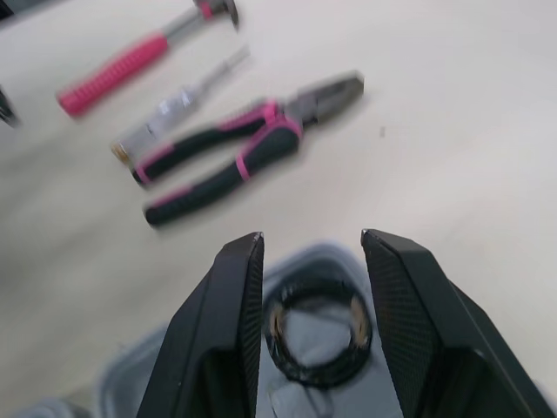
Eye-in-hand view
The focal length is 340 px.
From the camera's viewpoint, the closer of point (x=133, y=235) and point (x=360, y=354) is point (x=360, y=354).
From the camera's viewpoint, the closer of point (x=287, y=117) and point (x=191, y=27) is point (x=287, y=117).
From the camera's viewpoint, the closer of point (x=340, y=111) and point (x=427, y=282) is point (x=427, y=282).
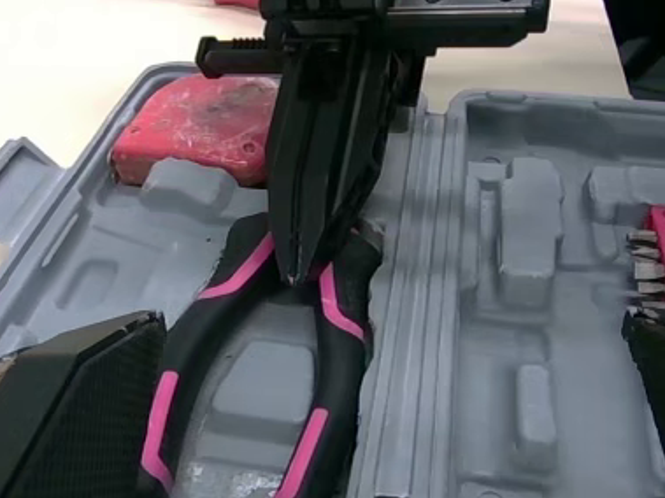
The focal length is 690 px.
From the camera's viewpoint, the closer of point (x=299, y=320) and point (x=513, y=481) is point (x=513, y=481).
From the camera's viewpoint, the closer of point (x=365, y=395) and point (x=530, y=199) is point (x=365, y=395).
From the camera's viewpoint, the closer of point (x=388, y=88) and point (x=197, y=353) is point (x=197, y=353).
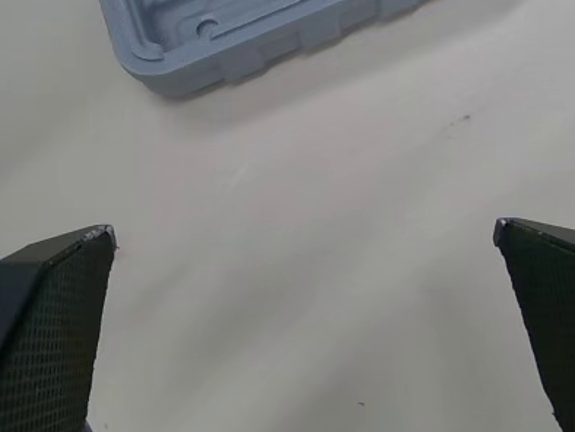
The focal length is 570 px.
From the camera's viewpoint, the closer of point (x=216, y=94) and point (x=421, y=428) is point (x=421, y=428).
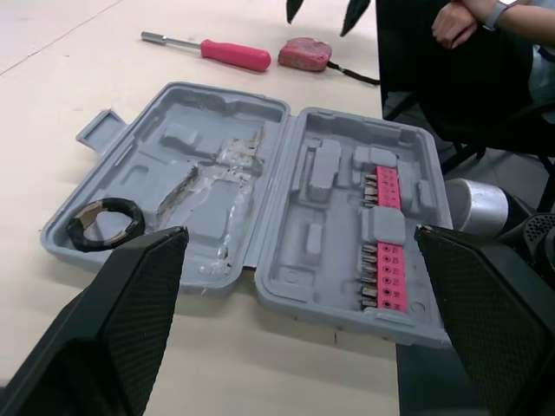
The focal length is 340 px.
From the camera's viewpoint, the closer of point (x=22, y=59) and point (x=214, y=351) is point (x=214, y=351).
